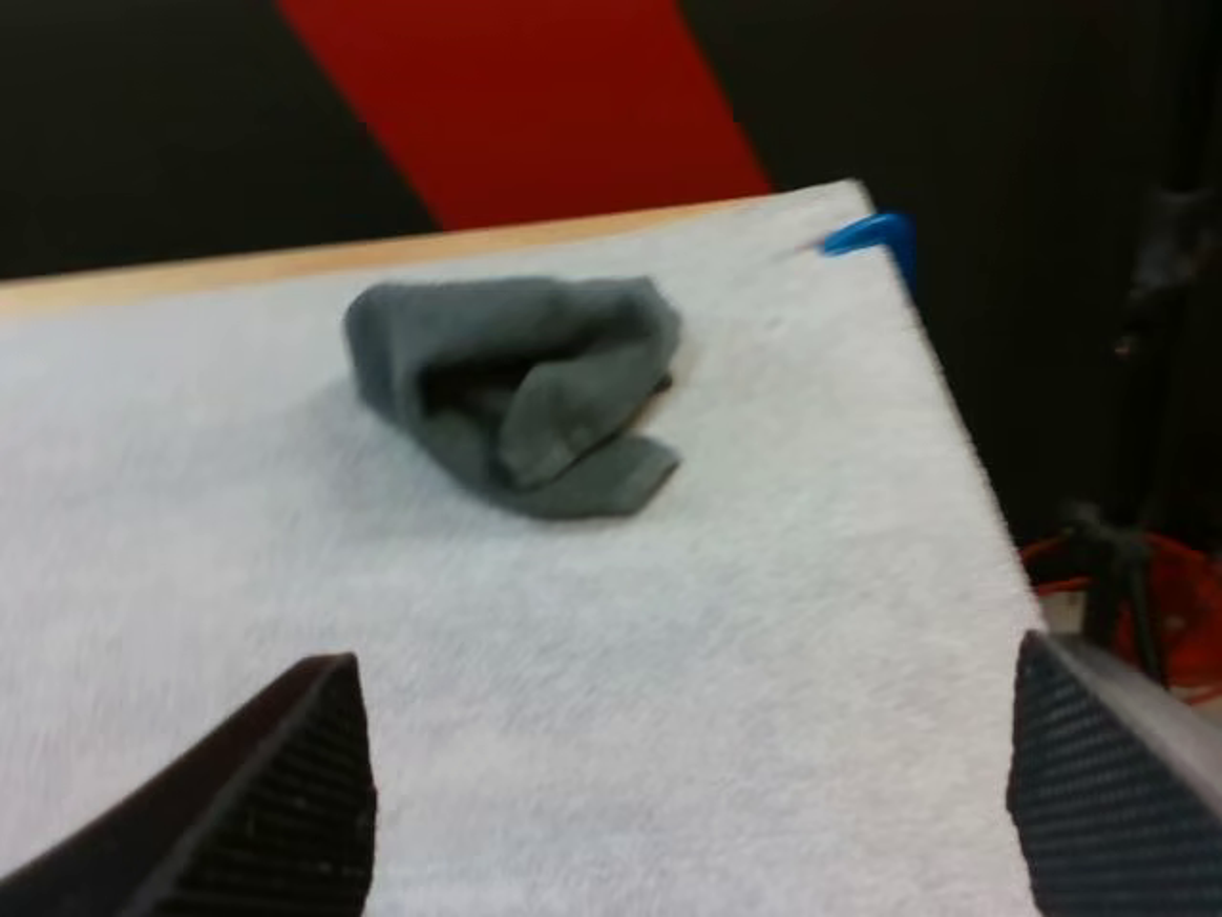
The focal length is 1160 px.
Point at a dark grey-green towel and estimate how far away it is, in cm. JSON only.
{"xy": [520, 377], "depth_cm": 55.8}
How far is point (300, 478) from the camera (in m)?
0.58
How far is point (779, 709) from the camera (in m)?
0.43
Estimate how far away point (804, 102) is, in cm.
96.8
